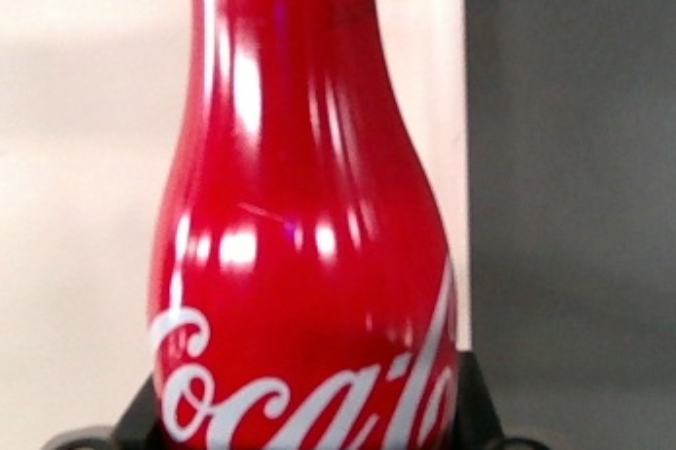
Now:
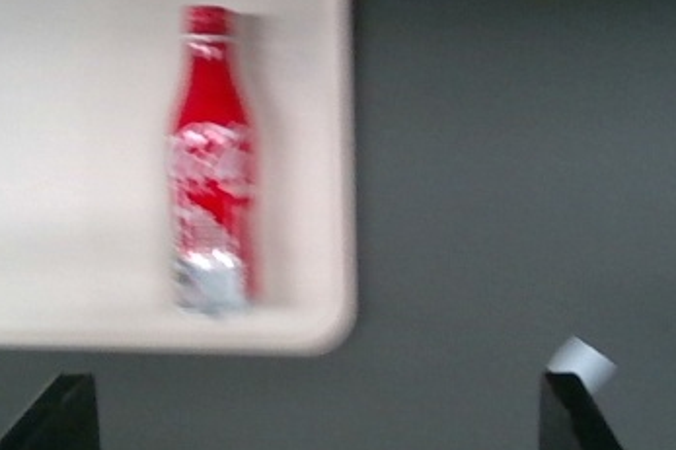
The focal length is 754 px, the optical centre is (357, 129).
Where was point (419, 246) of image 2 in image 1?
[641, 315]
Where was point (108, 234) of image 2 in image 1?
[6, 286]
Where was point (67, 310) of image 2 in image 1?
out of view
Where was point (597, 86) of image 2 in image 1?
out of view
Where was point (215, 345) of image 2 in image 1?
out of view
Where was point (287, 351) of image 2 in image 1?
out of view
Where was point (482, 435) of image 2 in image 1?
out of view
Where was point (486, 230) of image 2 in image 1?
out of view
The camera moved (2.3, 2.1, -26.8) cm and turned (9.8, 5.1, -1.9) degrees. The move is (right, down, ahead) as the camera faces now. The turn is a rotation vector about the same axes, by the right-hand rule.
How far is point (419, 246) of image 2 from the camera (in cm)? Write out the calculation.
Same point in image 1: (641, 315)
Lens distortion: small
With the camera's turn undone = (641, 315) rotated by (-9.8, -5.1, 1.9) degrees = (572, 460)
Disparity in y = 460 − 246 = 214 px
Pixels from centre = 460 − 129 = 331 px
Depth = (focal length × move down − pixels from centre × move ahead) / disparity = (754 × 2.1 − 331 × (-26.8)) / 214 = (1583.4 − (-8870.8)) / 214 = 10454.2 / 214 = 48.9 cm
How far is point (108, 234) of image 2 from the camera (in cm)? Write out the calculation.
Same point in image 1: (6, 286)
Lens distortion: small
With the camera's turn undone = (6, 286) rotated by (-9.8, -5.1, 1.9) degrees = (-109, 424)
Disparity in x = -109 − 108 = -217 px
Pixels from centre = -109 − 357 = -466 px
Depth = (focal length × move right − pixels from centre × move ahead) / disparity = (754 × 2.3 − (-466) × (-26.8)) / (-217) = (1734.2 − 12488.8) / (-217) = -10754.6 / (-217) = 49.6 cm
